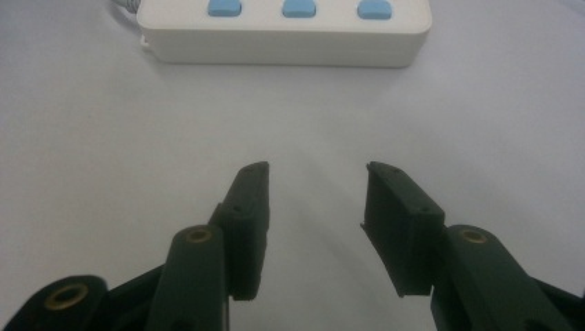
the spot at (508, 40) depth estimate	199 millimetres.
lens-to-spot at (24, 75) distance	188 millimetres.
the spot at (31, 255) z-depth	144 millimetres.
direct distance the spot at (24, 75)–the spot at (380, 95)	223 millimetres.
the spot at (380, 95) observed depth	181 millimetres.
